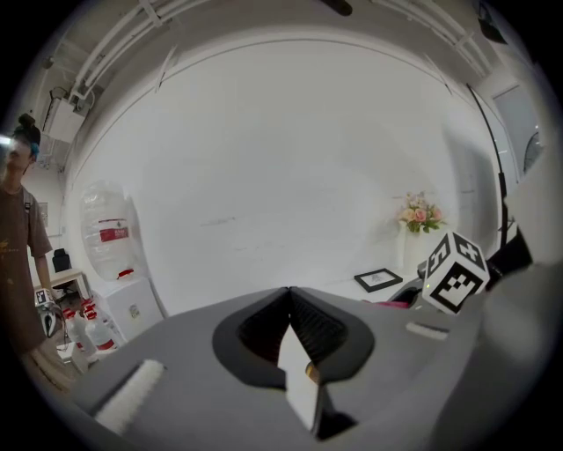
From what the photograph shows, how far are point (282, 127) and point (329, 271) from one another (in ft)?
1.898

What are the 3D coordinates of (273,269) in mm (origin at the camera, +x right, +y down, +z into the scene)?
(-35, 173, 477)

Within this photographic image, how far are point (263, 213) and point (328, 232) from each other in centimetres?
24.5

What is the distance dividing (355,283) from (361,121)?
2.128 ft

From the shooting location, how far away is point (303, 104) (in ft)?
1.391

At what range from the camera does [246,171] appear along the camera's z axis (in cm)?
45.6

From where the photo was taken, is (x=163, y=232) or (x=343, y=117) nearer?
(x=343, y=117)

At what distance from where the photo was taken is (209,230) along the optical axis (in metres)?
0.478

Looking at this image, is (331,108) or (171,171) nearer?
(331,108)

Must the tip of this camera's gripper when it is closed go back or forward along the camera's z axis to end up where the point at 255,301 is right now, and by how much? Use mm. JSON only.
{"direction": "back", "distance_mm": 32}

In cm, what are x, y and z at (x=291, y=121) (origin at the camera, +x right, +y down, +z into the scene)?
(3.5, -39.5, 43.3)

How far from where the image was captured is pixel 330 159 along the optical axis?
17.30 inches

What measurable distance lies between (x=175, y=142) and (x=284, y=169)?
54.7cm

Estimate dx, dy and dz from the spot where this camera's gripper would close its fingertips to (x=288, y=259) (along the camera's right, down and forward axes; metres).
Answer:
(0.015, 0.077, 0.363)

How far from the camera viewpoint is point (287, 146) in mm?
442

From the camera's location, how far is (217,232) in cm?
47.7

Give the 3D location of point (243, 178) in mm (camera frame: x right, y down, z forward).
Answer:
(-144, -167, 459)

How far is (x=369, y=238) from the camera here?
0.459 m

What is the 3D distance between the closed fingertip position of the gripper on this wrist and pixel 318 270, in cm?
40.3

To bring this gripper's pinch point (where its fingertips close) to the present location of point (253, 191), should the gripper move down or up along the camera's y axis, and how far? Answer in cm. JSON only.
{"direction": "up", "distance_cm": 16.9}

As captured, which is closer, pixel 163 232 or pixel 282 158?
pixel 282 158

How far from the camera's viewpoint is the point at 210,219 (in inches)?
18.74

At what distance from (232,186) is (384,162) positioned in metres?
0.611

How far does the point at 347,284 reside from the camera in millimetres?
447

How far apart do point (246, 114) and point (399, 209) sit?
2.437ft
